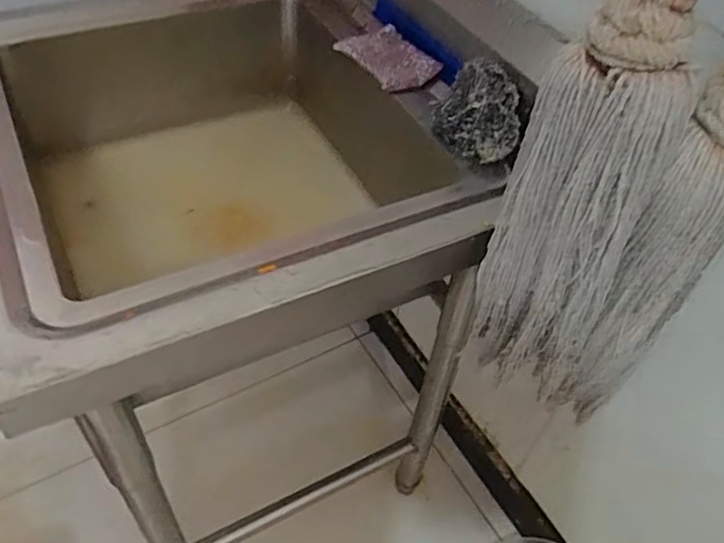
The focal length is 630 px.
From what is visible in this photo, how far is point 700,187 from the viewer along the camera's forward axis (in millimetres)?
478

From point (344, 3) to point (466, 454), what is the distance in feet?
2.666

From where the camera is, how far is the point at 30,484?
1094mm

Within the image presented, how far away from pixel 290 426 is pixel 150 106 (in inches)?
29.80

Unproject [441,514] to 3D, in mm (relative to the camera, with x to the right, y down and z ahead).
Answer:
(146, 444, 1143)

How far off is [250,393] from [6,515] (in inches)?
18.81

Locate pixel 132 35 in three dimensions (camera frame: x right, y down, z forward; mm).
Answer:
(-327, -336, 890)

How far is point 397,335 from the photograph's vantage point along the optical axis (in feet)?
4.220

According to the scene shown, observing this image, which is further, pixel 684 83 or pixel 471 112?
pixel 471 112

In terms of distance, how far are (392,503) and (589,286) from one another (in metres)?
0.771

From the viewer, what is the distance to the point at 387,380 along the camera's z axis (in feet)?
4.268

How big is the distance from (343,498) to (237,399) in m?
0.311

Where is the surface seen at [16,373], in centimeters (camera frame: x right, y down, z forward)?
(-25.5, 7.5, 46.2)

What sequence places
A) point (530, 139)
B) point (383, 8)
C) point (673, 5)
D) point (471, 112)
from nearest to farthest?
point (673, 5), point (530, 139), point (471, 112), point (383, 8)

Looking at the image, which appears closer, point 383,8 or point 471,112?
point 471,112

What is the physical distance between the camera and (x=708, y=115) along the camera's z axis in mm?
464

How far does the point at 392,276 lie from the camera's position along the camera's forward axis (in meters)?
0.593

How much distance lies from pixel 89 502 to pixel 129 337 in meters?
0.764

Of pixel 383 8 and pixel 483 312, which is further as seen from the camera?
pixel 383 8

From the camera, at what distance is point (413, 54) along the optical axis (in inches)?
30.40

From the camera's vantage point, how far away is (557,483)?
3.271 feet

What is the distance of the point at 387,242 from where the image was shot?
575 millimetres

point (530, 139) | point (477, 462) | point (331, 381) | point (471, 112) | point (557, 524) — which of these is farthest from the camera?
point (331, 381)
